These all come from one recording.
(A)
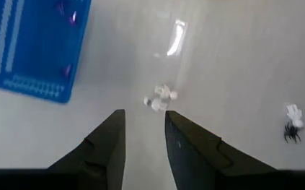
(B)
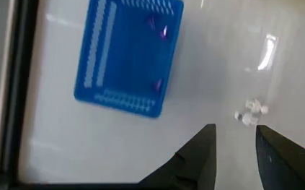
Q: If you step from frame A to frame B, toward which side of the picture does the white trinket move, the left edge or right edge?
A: Right edge.
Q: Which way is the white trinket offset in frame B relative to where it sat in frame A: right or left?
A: Right.
